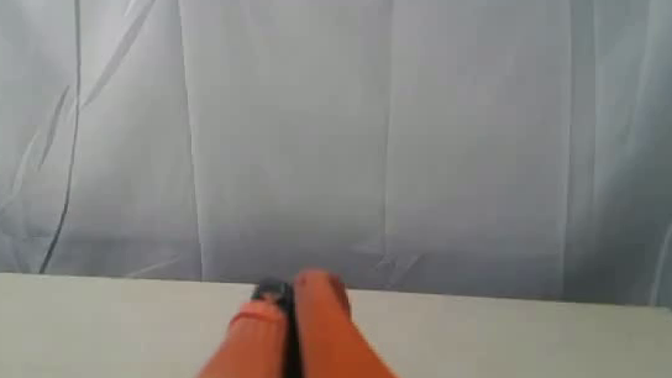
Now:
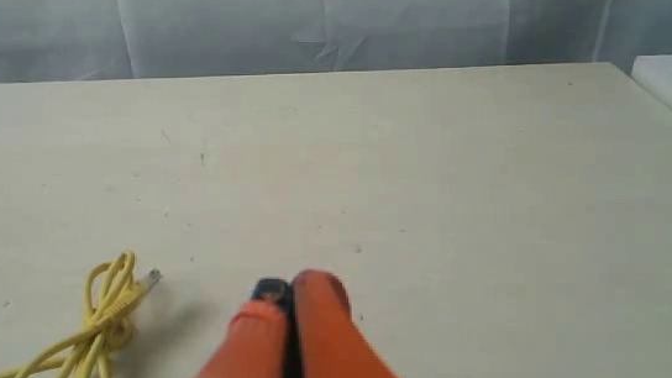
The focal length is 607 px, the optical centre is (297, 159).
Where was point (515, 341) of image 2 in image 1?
out of view
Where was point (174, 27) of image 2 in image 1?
[244, 231]
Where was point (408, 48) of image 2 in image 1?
[464, 268]
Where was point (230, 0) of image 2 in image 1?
[297, 212]
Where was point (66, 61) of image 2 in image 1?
[142, 251]
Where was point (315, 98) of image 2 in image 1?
[372, 324]
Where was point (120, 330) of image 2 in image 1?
out of view
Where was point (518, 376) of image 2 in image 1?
out of view
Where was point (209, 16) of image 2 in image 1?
[277, 224]
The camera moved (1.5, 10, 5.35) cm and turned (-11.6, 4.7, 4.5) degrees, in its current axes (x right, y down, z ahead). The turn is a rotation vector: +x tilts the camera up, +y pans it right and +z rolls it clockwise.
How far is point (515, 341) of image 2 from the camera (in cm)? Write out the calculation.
Same point in image 1: out of view, so can't triangulate
Depth ≈ 35.1 cm
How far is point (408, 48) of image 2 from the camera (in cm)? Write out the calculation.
Same point in image 1: (464, 268)
Lens distortion: small
With the camera's turn undone = (464, 268) rotated by (11.6, -4.7, -4.5) degrees = (413, 132)
Disparity in y = 132 - 48 = 84 px
Pixels from centre = 132 - 159 = -27 px
Depth = (focal length * move down - pixels from centre * move ahead) / disparity = (607 * 10 - (-27) * 5.35) / 84 = (6070 - (-144.45)) / 84 = 6214.45 / 84 = 74.0 cm
